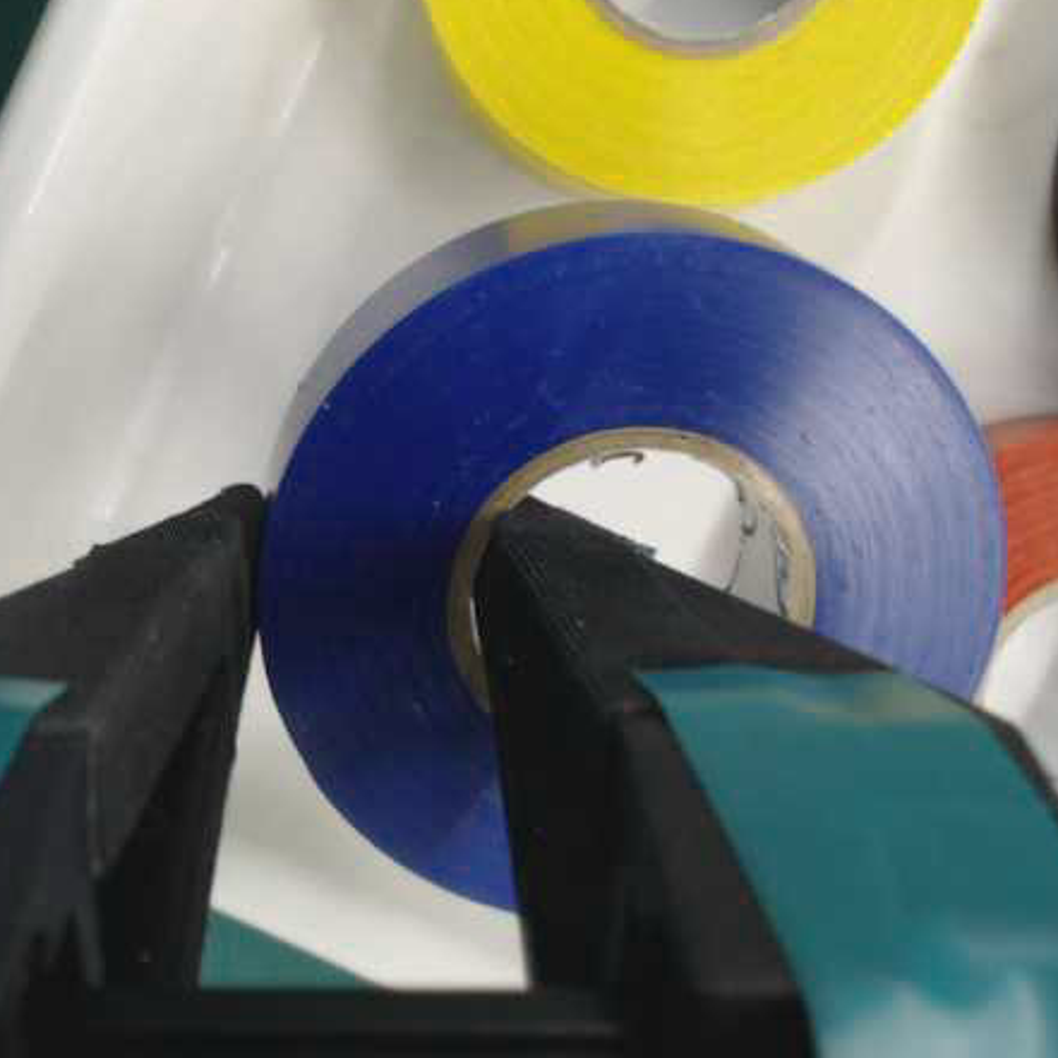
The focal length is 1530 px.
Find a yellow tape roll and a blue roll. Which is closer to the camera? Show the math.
Yellow tape roll: at (608, 104), depth ≈ 19.8 cm
Blue roll: at (560, 327), depth ≈ 12.0 cm
Depths: 12.0 < 19.8
Answer: blue roll
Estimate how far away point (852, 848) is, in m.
0.065
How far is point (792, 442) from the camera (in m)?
0.122
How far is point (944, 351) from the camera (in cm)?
21.5
